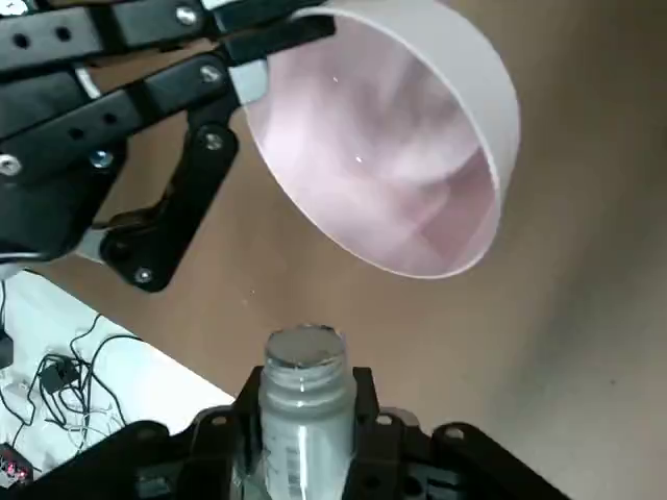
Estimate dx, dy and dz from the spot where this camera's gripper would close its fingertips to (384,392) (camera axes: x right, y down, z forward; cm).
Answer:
(7.0, 12.2, 35.5)

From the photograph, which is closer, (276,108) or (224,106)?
(224,106)

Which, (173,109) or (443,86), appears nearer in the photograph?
(173,109)

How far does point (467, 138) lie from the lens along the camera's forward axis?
0.614 feet

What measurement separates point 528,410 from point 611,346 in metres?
0.111

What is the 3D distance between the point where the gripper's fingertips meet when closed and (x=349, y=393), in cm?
3.1

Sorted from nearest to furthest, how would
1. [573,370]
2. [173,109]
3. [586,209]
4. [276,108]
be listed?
[173,109] → [276,108] → [586,209] → [573,370]

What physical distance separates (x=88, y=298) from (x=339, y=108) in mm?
721

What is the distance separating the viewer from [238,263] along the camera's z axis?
1.828 ft

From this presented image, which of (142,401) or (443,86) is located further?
(142,401)

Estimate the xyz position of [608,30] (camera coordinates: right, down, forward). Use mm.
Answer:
(219, -181, 322)

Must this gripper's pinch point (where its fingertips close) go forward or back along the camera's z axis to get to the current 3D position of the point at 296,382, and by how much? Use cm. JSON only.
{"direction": "back", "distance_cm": 3.4}

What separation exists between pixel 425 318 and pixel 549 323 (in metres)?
0.126

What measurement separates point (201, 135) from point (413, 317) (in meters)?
0.379

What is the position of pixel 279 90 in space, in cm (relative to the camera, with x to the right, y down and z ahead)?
(-2.5, -7.3, 17.8)

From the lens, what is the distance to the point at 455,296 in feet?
1.433

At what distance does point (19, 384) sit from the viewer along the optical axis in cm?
92.2

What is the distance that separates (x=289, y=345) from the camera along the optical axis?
0.132m

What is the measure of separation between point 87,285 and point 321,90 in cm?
71.0

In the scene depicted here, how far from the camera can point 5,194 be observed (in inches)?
4.38

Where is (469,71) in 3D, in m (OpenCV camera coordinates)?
(0.039, -0.053, 0.116)

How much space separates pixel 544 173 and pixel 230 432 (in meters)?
0.365

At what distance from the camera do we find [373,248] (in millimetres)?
199

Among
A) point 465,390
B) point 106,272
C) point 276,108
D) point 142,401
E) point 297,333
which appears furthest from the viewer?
point 142,401

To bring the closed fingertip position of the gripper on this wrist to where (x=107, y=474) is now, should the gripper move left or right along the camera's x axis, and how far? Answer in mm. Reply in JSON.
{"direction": "left", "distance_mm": 42}

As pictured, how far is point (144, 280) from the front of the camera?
0.139 m

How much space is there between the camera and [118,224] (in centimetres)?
13.6
